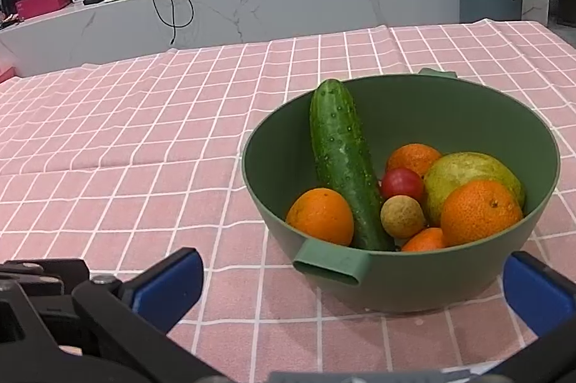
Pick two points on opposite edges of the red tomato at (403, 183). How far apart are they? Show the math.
True span: about 2.7 cm
Edge pixels: (381, 182), (423, 185)
Span in pixels = sqrt((423 - 381)^2 + (185 - 182)^2) = 42 px
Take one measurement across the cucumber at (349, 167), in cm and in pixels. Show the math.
True span: about 3.7 cm
Edge pixels: (317, 176), (372, 161)
Span in pixels = sqrt((372 - 317)^2 + (176 - 161)^2) = 57 px
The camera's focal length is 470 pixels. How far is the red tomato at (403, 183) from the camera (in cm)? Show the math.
Distance = focal length * true span / span in pixels = 470 * 2.7 / 42 = 30.2 cm
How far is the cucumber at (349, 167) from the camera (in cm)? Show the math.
Distance = focal length * true span / span in pixels = 470 * 3.7 / 57 = 30.5 cm
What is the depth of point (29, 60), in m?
1.71
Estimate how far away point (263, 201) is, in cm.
27.8
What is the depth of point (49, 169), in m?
0.43
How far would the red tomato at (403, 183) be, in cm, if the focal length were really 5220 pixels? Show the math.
Distance = focal length * true span / span in pixels = 5220 * 2.7 / 42 = 335.6 cm
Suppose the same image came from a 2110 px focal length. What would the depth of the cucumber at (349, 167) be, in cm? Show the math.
Distance = focal length * true span / span in pixels = 2110 * 3.7 / 57 = 137.0 cm
